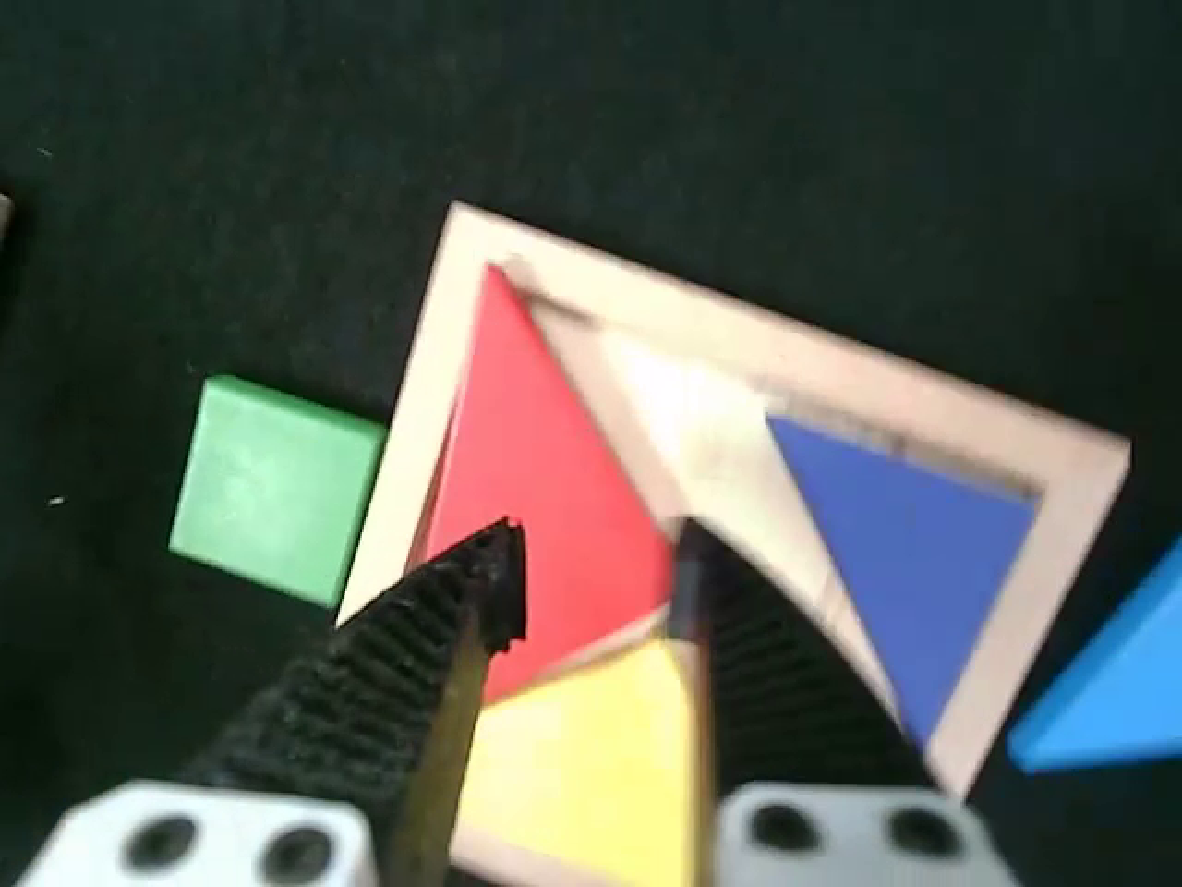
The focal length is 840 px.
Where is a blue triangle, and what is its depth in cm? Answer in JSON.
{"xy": [920, 540], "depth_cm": 15.3}
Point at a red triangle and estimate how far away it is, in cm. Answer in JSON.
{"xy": [530, 461], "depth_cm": 15.9}
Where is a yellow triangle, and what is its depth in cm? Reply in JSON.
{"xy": [584, 758], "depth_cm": 17.1}
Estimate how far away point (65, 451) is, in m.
0.177
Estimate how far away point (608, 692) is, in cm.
16.7
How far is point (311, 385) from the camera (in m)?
0.168
